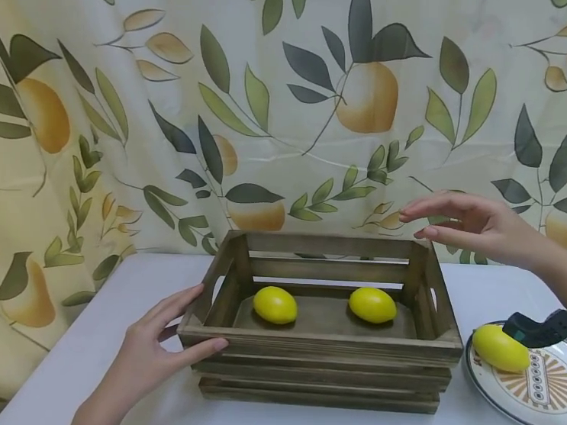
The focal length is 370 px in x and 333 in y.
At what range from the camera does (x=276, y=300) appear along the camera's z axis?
0.57 metres

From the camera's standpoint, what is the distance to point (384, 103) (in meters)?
0.54

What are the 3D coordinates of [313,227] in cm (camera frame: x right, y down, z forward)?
(5.6, 3.2, 66.8)

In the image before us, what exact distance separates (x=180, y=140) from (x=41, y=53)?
21.3cm

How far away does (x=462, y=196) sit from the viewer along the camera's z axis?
1.087ft

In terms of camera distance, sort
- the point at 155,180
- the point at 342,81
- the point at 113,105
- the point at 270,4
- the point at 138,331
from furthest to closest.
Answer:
the point at 155,180, the point at 113,105, the point at 342,81, the point at 270,4, the point at 138,331

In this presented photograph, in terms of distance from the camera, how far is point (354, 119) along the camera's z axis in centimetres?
54.1

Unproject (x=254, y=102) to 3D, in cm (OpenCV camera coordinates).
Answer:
(-4.0, -17.6, 53.8)

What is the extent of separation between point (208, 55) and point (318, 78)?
151 millimetres

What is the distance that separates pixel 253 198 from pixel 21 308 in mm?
367

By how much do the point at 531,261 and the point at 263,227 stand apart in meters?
0.46

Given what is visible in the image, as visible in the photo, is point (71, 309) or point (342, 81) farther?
point (71, 309)

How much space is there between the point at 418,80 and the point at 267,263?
0.38 m

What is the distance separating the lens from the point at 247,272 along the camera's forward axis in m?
0.59

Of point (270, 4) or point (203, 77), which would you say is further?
point (203, 77)

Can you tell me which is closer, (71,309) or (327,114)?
(327,114)

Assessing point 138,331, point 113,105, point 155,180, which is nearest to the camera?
point 138,331

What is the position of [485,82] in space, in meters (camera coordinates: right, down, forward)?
(0.278, -0.198, 0.481)

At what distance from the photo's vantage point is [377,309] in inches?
21.16

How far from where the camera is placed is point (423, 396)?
0.42 m

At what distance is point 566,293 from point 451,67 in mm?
346

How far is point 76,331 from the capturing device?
0.58 meters

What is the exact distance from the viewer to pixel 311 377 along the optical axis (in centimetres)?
42.3
